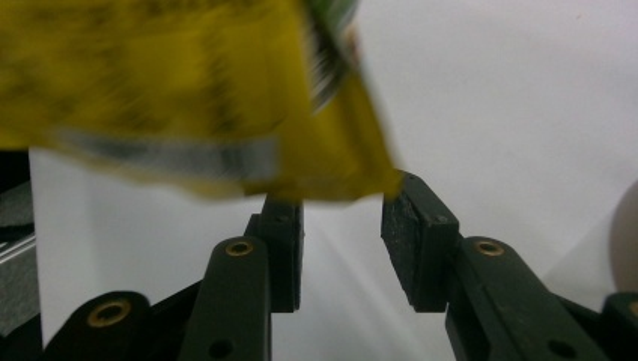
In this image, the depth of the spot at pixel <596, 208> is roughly 0.149 m.
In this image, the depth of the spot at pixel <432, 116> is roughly 0.203 m.
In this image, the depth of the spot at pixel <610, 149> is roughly 0.168 m.
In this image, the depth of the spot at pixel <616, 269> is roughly 0.132 m.
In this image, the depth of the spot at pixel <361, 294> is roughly 0.142 m.
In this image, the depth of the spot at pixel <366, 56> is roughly 0.255 m.
